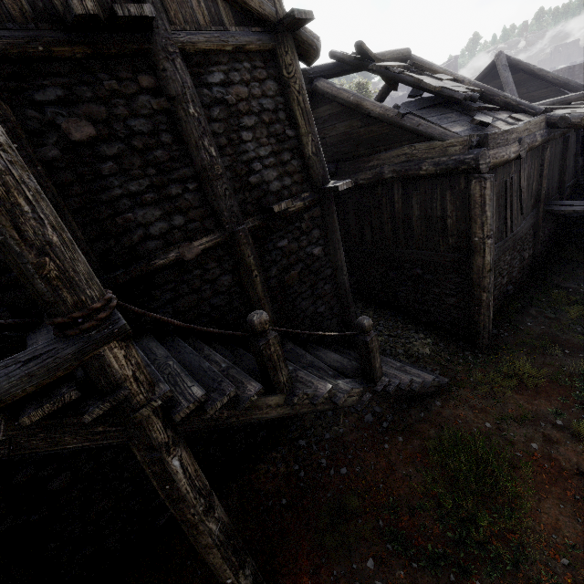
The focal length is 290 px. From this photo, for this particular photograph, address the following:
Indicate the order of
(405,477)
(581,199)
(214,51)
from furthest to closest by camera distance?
(581,199) > (405,477) > (214,51)

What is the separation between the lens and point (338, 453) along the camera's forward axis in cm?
634

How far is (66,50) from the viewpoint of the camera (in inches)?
141

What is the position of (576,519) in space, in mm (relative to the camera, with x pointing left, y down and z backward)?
(-4533, 3630, -4656)

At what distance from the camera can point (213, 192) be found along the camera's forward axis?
195 inches

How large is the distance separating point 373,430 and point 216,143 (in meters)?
6.72

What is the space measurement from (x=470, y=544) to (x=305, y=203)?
6.63 metres

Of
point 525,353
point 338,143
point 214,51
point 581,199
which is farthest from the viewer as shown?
point 581,199

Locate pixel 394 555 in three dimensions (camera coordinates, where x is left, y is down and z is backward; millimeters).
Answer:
(-1670, 4282, -4750)

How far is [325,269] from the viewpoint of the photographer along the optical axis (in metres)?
7.21

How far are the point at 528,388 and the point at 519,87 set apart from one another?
57.1 ft

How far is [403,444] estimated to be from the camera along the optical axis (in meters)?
6.30

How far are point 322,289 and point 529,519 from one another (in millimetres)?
5411

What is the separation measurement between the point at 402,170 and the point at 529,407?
21.4 feet

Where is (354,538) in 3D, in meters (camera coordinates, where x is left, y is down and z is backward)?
(-1.05, 4.14, -4.90)

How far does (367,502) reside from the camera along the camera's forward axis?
5.48 m

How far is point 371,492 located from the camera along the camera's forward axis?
5617 millimetres

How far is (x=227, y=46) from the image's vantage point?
189 inches

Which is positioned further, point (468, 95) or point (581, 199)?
point (581, 199)

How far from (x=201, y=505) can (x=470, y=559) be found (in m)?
4.35

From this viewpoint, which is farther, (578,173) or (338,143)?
(578,173)

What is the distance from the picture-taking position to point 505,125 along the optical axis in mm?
8125

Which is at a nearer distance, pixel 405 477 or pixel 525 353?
pixel 405 477
